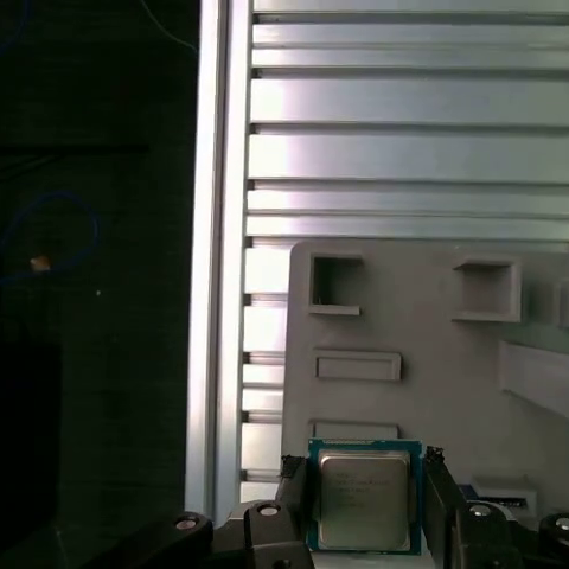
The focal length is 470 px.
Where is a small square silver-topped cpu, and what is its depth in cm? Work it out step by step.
Location: (365, 486)
Edges: (321, 499), (413, 501)
Span in pixels = √((413 − 321)² + (501 − 499)²) = 92 px
Actual span ≈ 2.9 cm
Depth = focal length × actual span / span in pixels = 470 × 2.9 / 92 = 14.8 cm
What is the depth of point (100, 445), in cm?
116.7
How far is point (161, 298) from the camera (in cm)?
118.1
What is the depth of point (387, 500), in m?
0.14
